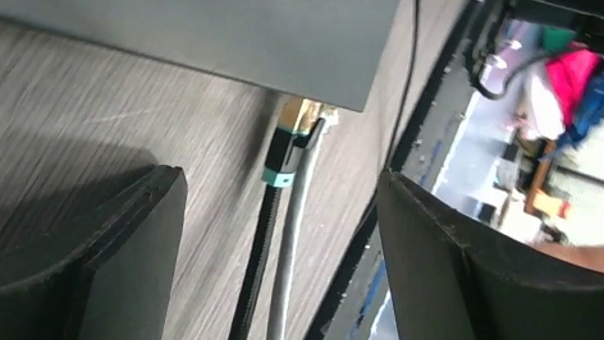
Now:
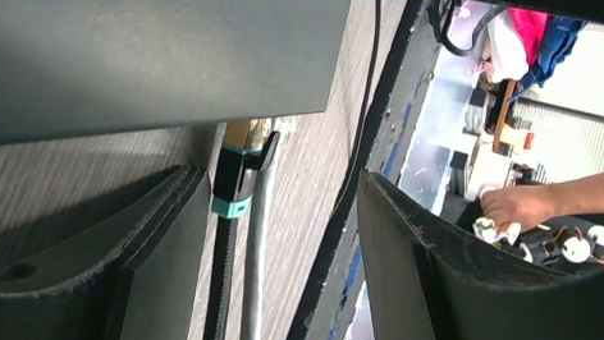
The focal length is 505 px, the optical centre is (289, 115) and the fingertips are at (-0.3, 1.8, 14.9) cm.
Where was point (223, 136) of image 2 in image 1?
[279, 117]
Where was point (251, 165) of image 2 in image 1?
[298, 143]
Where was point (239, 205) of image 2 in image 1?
[285, 177]
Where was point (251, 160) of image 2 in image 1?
[299, 139]
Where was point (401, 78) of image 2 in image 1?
[432, 113]
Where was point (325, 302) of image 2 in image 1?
[343, 314]
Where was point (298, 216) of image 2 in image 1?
[328, 217]
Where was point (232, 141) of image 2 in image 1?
[285, 121]
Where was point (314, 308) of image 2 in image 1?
[331, 317]
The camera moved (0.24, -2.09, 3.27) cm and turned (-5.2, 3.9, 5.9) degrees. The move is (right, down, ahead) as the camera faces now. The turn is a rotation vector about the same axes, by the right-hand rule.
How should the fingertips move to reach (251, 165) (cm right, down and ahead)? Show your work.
Match in image 1: (298, 143)
Lens distortion: small
Corrected for the turn = (298, 143) rotated by (5.2, -3.9, -5.9) degrees = (264, 98)
Disparity in y = 98 − 165 = -67 px
Pixels from centre = 98 − 115 = -17 px
Depth = (focal length × move down − pixels from centre × move ahead) / disparity = (505 × (-2.09) − (-17) × 3.27) / (-67) = (-1055.45 − (-55.59)) / (-67) = -999.86 / (-67) = 14.9 cm
Right of the camera = (x − centre x) × depth / focal length = (251 − 289) × 14.9 / 505 = -1.1 cm
Down from the camera = (y − centre y) × depth / focal length = (165 − 115) × 14.9 / 505 = 1.5 cm
From the fingertips = (right, down, depth) − fingertips = (-1.1, 1.5, 14.9) − (-0.3, 1.8, 14.9) = (-0.8, -0.3, 0.0) cm
If I closed now, would that point be between the fingertips? yes
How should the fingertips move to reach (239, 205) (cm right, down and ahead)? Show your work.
Match in image 1: (285, 177)
Lens distortion: small
Corrected for the turn = (285, 177) rotated by (5.2, -3.9, -5.9) degrees = (255, 133)
Disparity in y = 133 − 205 = -72 px
Pixels from centre = 133 − 115 = 18 px
Depth = (focal length × move down − pixels from centre × move ahead) / disparity = (505 × (-2.09) − 18 × 3.27) / (-72) = (-1055.45 − 58.86) / (-72) = -1114.31 / (-72) = 15.5 cm
Right of the camera = (x − centre x) × depth / focal length = (239 − 289) × 15.5 / 505 = -1.5 cm
Down from the camera = (y − centre y) × depth / focal length = (205 − 115) × 15.5 / 505 = 2.8 cm
From the fingertips = (right, down, depth) − fingertips = (-1.5, 2.8, 15.5) − (-0.3, 1.8, 14.9) = (-1.2, 1.0, 0.6) cm
If I closed now, would that point be between the fingertips? maybe
